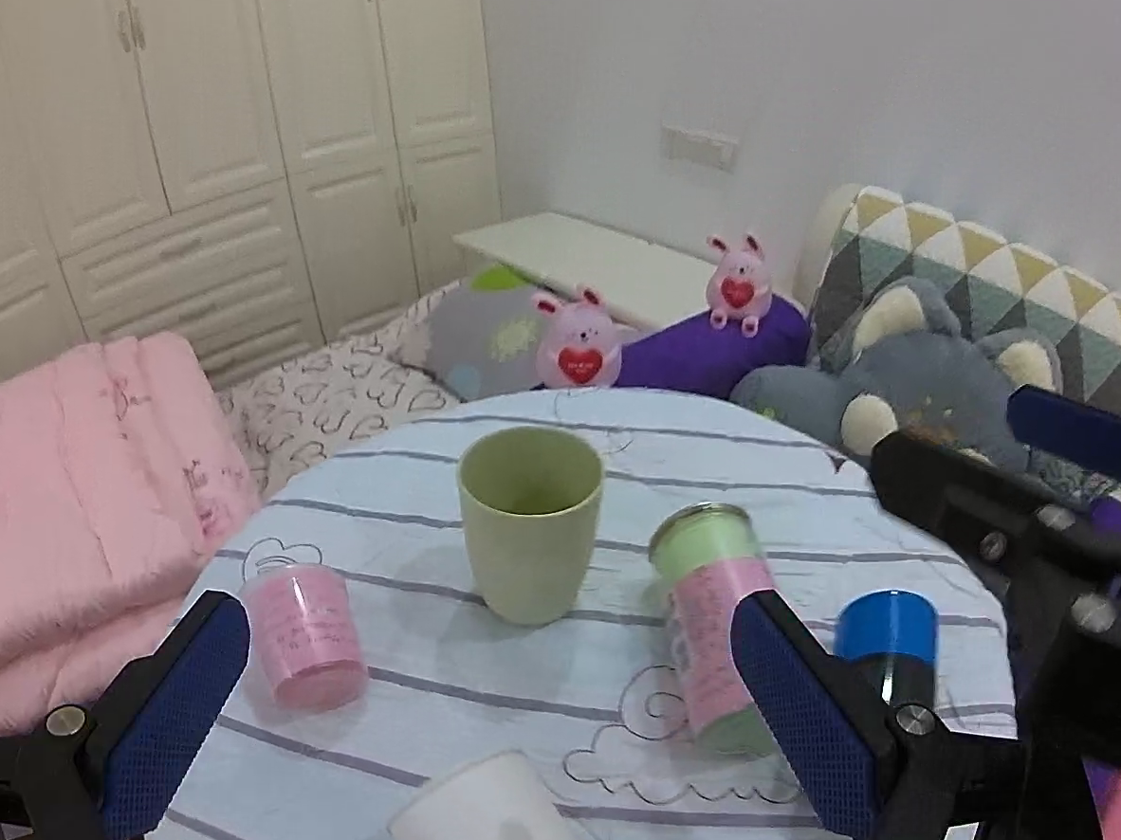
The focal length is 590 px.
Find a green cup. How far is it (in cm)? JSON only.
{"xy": [529, 525], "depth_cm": 28.1}
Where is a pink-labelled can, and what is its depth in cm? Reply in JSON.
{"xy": [708, 621], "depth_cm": 26.3}
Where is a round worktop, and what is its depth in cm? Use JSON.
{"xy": [830, 487], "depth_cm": 39.9}
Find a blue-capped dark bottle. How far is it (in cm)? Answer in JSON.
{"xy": [888, 638], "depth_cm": 23.0}
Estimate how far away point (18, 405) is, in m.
0.986
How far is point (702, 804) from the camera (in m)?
0.233
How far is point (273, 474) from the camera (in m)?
1.172
